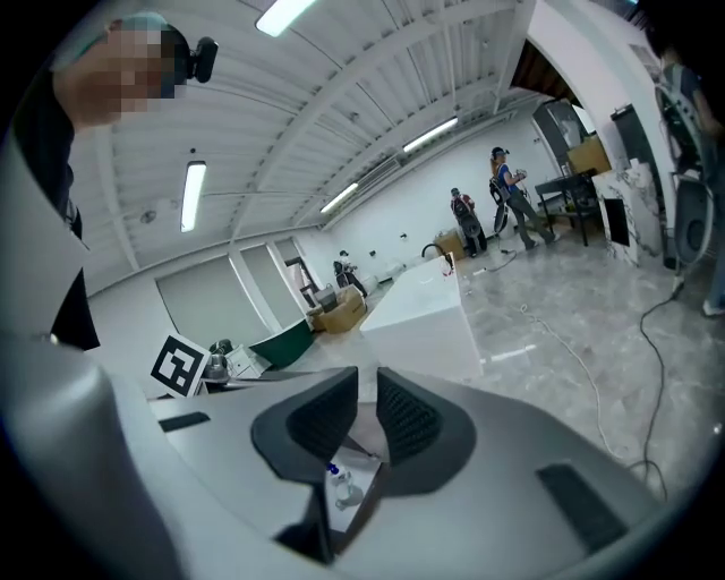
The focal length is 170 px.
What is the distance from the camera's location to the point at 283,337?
274.1 cm

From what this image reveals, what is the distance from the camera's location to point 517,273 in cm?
184.9

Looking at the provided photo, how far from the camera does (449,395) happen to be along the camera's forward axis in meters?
0.063

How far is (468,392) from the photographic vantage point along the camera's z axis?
0.207 ft

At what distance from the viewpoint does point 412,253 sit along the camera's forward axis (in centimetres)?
442.7

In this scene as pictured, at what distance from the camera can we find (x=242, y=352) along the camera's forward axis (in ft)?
7.823

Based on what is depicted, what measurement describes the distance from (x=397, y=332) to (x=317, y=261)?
4230 millimetres

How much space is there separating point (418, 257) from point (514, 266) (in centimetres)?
254.5

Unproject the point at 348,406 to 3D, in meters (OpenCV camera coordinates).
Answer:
(-0.010, 0.069, 0.087)

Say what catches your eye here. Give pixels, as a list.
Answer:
- blue cap (333, 468)

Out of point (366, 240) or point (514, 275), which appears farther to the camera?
point (366, 240)

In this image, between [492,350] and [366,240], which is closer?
[492,350]

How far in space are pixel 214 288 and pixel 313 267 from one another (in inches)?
97.83

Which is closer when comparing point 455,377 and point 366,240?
point 455,377

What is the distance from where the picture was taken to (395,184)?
12.974 ft

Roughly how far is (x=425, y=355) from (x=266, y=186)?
139.17 inches

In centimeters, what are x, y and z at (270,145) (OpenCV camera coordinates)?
(-131.7, -194.2, 177.9)

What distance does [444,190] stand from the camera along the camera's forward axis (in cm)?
358.8
